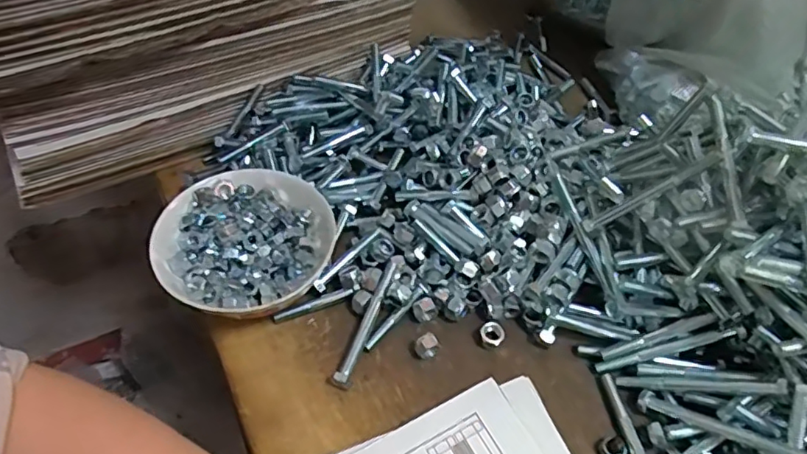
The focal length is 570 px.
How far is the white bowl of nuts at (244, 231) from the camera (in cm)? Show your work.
Endpoints: (148, 241), (336, 241)
Physical size: about 14.5 cm
Apparent size = 336 - 148 = 188 px
Depth = focal length * physical size / apparent size = 570 * 14.5 / 188 = 44.0 cm
